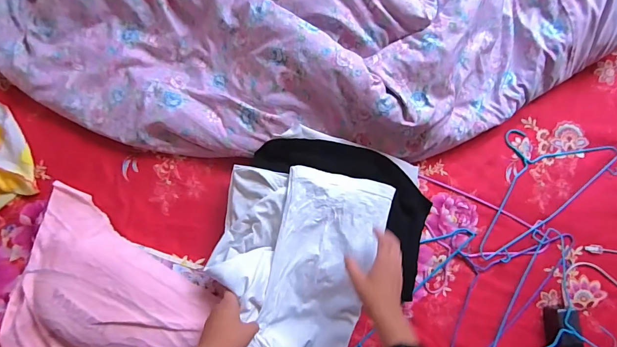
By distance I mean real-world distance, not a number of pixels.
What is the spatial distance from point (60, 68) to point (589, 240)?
1187 mm

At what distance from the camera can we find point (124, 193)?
0.74 m

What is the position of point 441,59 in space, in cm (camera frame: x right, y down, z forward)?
(25.6, -21.8, 67.5)

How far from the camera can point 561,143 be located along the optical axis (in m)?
0.81

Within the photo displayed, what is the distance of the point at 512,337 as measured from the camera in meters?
0.74

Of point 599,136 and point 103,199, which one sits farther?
point 599,136

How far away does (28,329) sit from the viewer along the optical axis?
661mm

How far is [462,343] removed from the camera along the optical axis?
2.407ft

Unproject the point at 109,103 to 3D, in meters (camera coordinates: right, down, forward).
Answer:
(-0.389, -0.137, 0.751)

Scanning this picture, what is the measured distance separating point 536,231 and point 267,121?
650 mm

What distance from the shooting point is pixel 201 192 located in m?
0.76

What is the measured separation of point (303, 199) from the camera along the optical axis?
677mm

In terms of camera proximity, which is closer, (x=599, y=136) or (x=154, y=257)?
(x=154, y=257)

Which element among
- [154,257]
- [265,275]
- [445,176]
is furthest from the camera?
[445,176]

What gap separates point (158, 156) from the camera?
0.75m

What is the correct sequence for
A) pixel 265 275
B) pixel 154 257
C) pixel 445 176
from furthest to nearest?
1. pixel 445 176
2. pixel 154 257
3. pixel 265 275

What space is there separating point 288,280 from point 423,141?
0.39 metres

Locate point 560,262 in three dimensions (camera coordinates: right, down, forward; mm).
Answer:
(577, 203, 770)

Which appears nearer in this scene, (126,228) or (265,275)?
(265,275)

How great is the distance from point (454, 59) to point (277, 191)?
1.393 feet

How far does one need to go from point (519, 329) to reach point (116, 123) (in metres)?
0.95

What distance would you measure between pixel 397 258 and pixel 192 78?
53.7cm

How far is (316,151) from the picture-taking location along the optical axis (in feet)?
2.90
